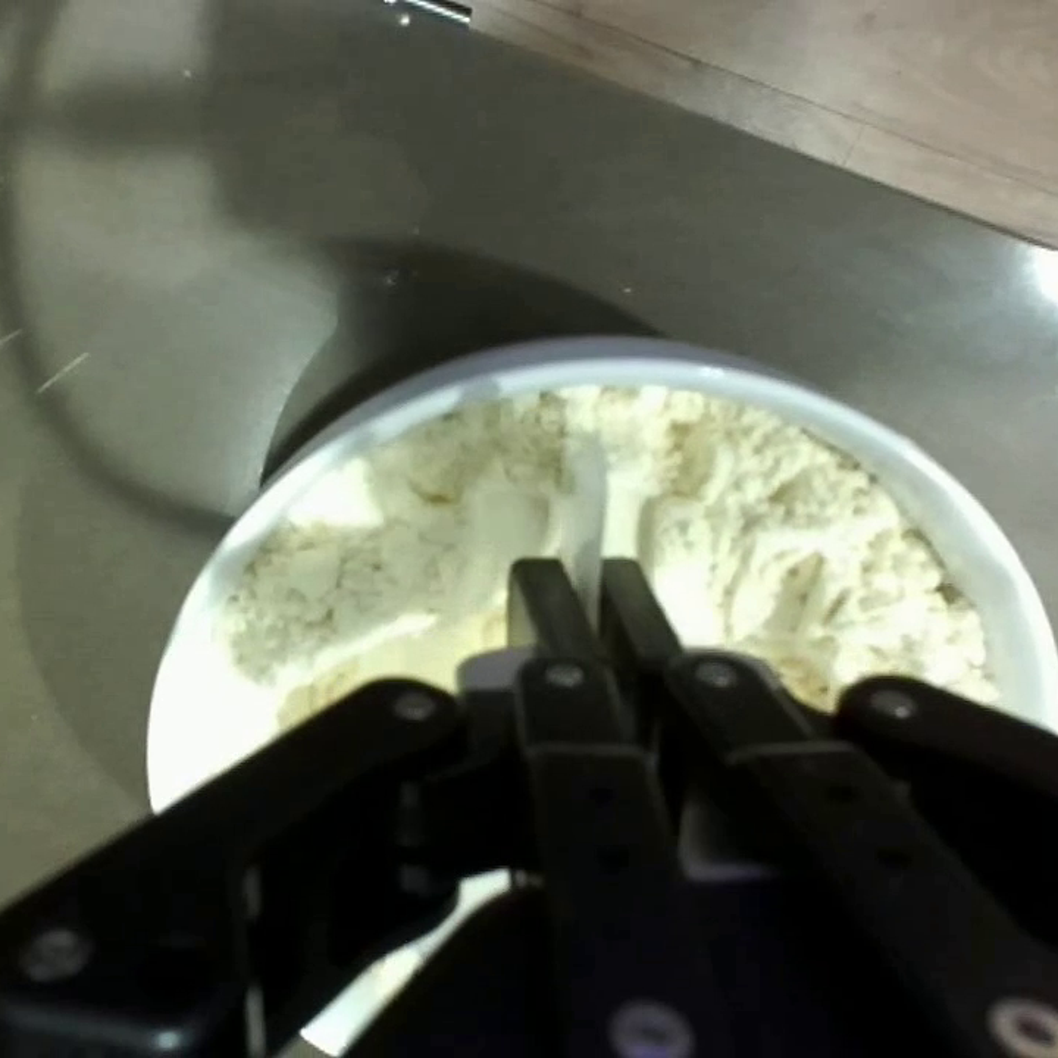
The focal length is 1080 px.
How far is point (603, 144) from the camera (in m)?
0.219
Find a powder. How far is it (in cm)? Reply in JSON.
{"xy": [798, 575], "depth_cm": 18.4}
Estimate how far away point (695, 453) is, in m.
0.183
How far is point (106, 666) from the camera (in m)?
0.269
